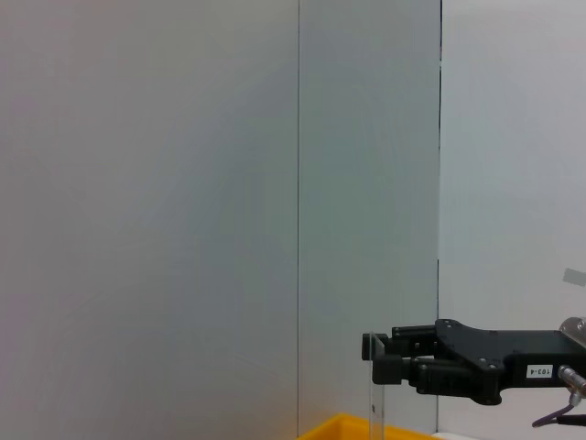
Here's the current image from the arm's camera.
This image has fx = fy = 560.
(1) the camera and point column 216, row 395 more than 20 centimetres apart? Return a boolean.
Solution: True
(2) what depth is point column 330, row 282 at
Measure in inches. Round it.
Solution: Roughly 25 inches
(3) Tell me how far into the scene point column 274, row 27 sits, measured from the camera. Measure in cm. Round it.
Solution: Roughly 52 centimetres
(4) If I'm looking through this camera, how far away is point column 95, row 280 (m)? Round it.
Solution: Roughly 0.37 metres
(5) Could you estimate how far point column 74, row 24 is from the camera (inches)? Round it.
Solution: Roughly 14 inches
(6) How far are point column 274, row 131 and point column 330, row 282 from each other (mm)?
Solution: Roughly 192 millimetres
